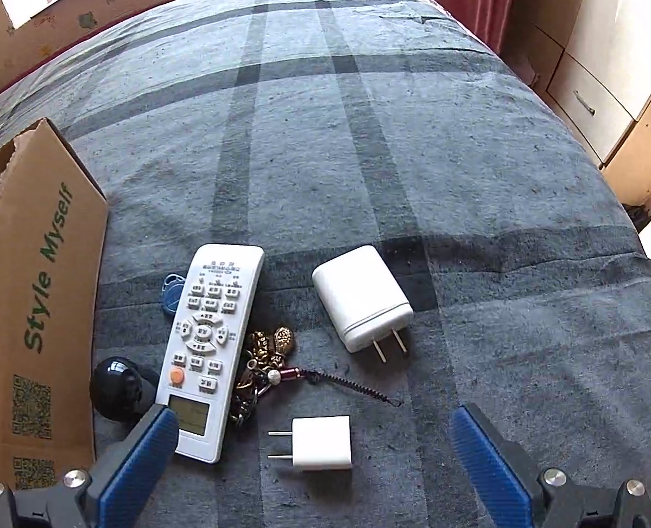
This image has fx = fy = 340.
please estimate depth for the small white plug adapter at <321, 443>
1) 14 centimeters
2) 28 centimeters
1
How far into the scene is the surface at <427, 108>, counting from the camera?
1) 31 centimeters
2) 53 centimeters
1
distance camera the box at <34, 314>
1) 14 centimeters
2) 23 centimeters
1
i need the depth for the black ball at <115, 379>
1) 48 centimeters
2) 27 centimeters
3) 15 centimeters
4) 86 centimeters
3
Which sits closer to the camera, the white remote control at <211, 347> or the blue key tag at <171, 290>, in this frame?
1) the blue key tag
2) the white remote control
2
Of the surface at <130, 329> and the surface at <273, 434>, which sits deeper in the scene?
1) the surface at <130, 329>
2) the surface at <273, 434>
1
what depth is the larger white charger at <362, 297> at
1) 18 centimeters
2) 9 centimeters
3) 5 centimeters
1
